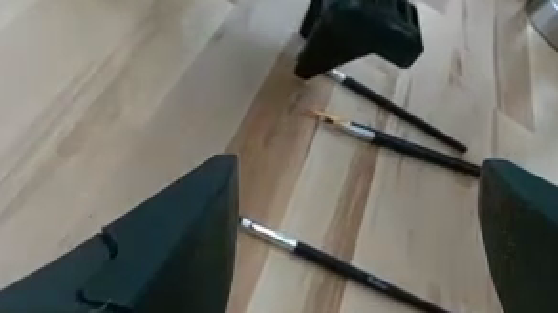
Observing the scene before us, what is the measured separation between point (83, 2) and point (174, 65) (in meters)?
0.066

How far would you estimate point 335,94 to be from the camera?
0.425 metres

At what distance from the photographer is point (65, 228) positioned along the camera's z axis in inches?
10.96

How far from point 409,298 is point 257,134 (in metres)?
0.125

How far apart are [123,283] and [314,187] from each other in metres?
0.298

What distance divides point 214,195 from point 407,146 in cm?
34.4

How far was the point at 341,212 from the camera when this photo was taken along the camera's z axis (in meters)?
0.360

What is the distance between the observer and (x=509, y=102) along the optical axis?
1.760ft

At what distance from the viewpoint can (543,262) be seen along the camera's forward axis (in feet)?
0.273

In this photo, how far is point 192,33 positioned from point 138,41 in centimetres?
4.0

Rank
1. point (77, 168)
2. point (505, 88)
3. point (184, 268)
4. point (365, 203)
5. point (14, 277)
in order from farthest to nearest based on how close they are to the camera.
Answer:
point (505, 88) > point (365, 203) > point (77, 168) > point (14, 277) > point (184, 268)

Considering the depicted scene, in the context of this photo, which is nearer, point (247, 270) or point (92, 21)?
point (247, 270)

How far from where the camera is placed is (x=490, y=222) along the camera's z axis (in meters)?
0.102

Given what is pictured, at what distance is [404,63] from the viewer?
0.329 m

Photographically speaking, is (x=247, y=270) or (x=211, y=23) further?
(x=211, y=23)

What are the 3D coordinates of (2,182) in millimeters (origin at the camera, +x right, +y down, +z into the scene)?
(-120, 11, 277)

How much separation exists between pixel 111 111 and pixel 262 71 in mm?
113

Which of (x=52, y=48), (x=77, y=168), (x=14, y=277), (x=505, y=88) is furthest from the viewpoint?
(x=505, y=88)

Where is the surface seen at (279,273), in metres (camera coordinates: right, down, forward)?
(0.001, 0.057, 0.315)

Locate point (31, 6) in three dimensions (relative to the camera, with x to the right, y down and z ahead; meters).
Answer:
(-0.139, -0.085, 0.346)

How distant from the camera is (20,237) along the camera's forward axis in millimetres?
266

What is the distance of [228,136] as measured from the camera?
0.355 meters

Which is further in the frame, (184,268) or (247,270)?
(247,270)
